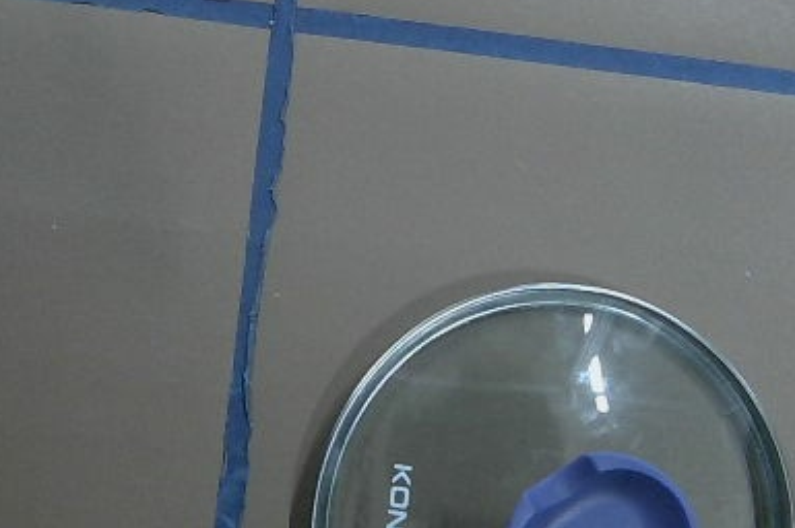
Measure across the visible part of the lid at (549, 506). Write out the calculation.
Actual span ≈ 17.2 cm
Opposite edges: (314, 506), (789, 506)
Apparent span = 789 - 314 = 475 px
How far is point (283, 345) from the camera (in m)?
0.340
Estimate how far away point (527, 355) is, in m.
0.345
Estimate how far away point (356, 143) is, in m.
0.352
